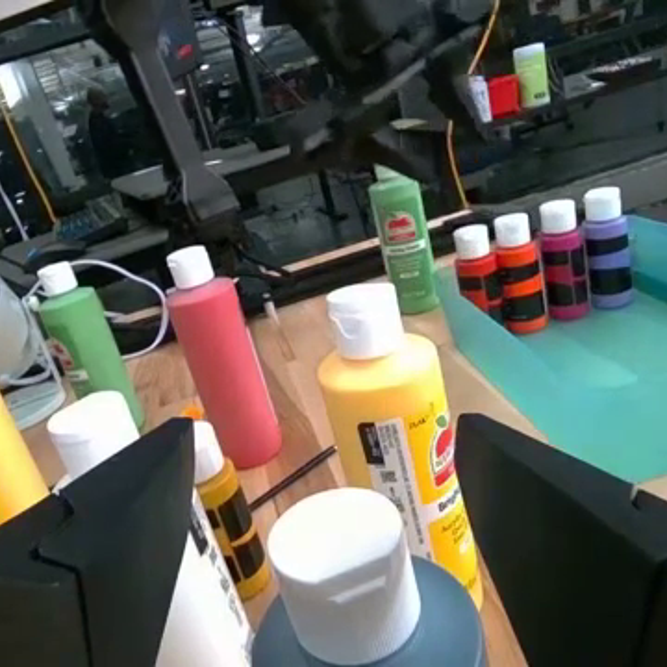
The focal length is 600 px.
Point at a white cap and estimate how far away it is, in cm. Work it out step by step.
Pixel: (338, 553)
Opposite edges: (280, 594), (409, 561)
Size in the image = √((409 − 280)² + (594 − 561)²) = 133 px
Actual size ≈ 2.8 cm
Distance = focal length × actual size / size in the image = 600 × 2.8 / 133 = 12.6 cm
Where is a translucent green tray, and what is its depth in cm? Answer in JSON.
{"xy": [660, 386], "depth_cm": 29.5}
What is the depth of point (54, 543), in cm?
6.1
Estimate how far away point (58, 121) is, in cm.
372.8
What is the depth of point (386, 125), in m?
0.45
